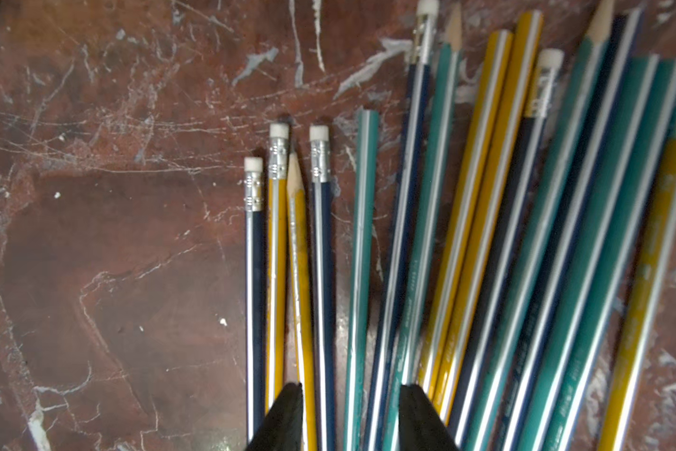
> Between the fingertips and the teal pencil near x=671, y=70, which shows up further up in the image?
the teal pencil near x=671, y=70
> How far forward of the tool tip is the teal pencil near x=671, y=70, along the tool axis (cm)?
4.0 cm
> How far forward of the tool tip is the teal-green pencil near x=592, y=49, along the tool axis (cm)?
4.6 cm
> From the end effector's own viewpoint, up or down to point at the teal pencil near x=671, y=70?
up
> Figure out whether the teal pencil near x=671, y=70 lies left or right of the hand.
right
